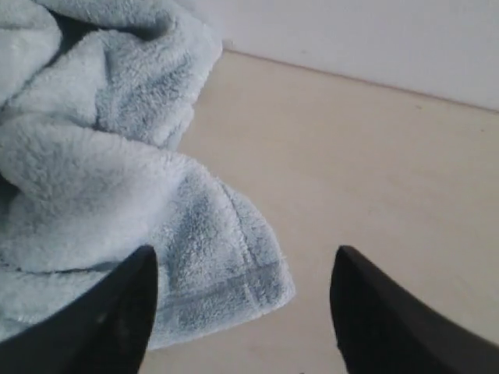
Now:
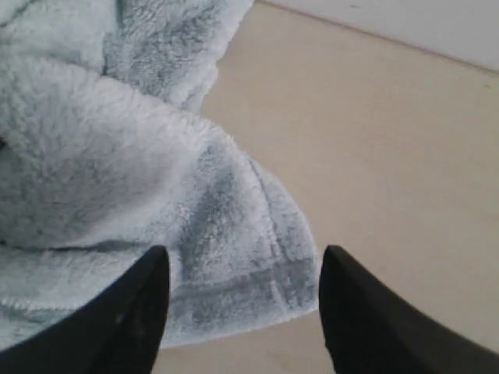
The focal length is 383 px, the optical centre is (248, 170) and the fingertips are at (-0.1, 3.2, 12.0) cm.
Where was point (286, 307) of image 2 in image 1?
[257, 305]
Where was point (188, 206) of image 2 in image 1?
[171, 228]
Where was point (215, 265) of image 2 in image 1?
[197, 275]
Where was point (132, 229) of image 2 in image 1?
[125, 250]
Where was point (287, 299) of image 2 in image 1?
[258, 298]
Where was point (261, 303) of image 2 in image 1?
[236, 304]
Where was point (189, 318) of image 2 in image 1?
[176, 321]
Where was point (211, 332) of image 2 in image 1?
[195, 332]
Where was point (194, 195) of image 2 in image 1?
[176, 218]
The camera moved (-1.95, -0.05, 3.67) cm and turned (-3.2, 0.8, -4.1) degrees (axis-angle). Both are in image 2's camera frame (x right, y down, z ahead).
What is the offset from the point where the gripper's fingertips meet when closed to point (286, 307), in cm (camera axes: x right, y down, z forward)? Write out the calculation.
In image 1: (257, 305)
Lens distortion: small
With the camera's turn undone = (257, 305) rotated by (3.2, -0.8, 4.1) degrees = (243, 282)
Disparity in x = 243 - 286 = -43 px
Pixels from centre = 243 - 248 = -5 px
Depth = (focal length * move right - pixels from centre * move ahead) / disparity = (383 * (-1.95) - (-5) * 3.67) / (-43) = (-746.85 - (-18.35)) / (-43) = -728.5 / (-43) = 16.9 cm
Right of the camera = (x - centre x) * depth / focal length = (286 - 248) * 16.9 / 383 = 1.7 cm
Down from the camera = (y - centre y) * depth / focal length = (307 - 170) * 16.9 / 383 = 6.0 cm
From the fingertips = (right, down, depth) - fingertips = (1.7, 6.0, 16.9) - (-0.1, 3.2, 12.0) = (1.8, 2.8, 4.9) cm
Is that point where the fingertips would close? no
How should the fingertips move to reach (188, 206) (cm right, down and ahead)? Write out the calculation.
In image 1: (171, 228)
Lens distortion: small
With the camera's turn undone = (171, 228) rotated by (3.2, -0.8, 4.1) degrees = (163, 201)
Disparity in x = 163 - 188 = -25 px
Pixels from centre = 163 - 248 = -85 px
Depth = (focal length * move right - pixels from centre * move ahead) / disparity = (383 * (-1.95) - (-85) * 3.67) / (-25) = (-746.85 - (-311.95)) / (-25) = -434.9 / (-25) = 17.4 cm
Right of the camera = (x - centre x) * depth / focal length = (188 - 248) * 17.4 / 383 = -2.7 cm
Down from the camera = (y - centre y) * depth / focal length = (206 - 170) * 17.4 / 383 = 1.6 cm
From the fingertips = (right, down, depth) - fingertips = (-2.7, 1.6, 17.4) - (-0.1, 3.2, 12.0) = (-2.6, -1.6, 5.4) cm
Is that point where the fingertips would close? no
